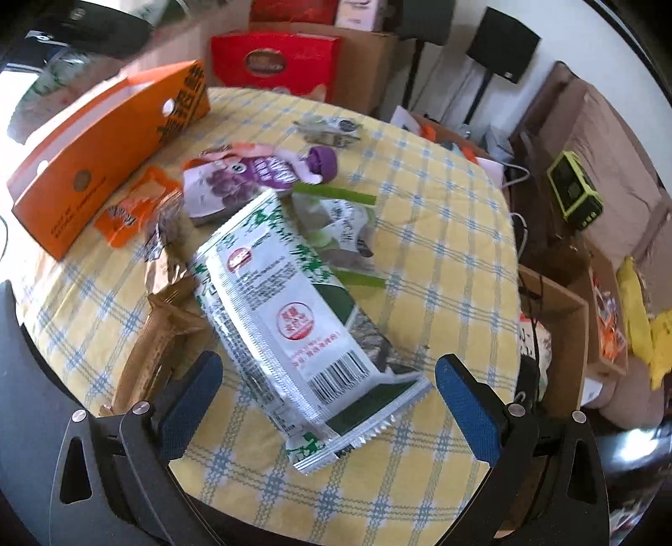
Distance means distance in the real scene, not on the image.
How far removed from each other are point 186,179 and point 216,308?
97 mm

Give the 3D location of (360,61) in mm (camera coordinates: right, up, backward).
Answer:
(73, 524, -454)

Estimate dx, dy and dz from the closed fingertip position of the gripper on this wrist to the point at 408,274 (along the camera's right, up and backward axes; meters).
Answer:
(0.053, 0.040, -0.044)

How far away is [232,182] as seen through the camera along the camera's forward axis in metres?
0.161

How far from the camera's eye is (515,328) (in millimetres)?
162

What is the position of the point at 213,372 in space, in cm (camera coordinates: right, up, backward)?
(-4.8, -3.9, -9.4)

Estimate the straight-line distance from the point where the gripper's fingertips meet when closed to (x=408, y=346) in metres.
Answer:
0.050

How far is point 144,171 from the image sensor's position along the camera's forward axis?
0.621 ft

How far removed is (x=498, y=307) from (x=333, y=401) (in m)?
0.148

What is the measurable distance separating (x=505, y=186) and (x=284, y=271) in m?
0.674

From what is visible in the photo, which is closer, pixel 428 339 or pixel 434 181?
pixel 428 339

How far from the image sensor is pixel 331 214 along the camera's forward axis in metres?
0.157

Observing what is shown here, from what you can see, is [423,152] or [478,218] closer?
[478,218]

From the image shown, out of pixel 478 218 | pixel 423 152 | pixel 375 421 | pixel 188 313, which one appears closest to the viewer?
pixel 375 421

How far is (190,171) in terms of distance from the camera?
0.158m

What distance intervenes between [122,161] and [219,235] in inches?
6.18

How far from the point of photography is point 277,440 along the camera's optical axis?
0.112m

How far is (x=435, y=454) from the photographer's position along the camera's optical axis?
4.56 inches

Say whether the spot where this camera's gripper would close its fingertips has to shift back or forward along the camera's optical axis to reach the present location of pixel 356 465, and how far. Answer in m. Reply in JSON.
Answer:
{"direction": "back", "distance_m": 0.019}

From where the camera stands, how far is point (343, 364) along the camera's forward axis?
0.110 meters

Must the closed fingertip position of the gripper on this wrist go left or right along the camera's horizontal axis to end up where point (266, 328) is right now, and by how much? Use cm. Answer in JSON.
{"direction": "left", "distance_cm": 3.0}

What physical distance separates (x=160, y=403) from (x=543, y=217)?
0.556 metres

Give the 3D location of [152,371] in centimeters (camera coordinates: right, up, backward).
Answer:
(-8.7, -4.6, -10.0)

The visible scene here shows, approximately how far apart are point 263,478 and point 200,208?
6.35 inches

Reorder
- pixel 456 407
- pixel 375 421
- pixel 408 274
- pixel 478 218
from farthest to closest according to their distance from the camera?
pixel 478 218, pixel 408 274, pixel 375 421, pixel 456 407

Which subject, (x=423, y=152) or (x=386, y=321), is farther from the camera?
(x=423, y=152)

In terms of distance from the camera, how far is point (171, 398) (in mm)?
67
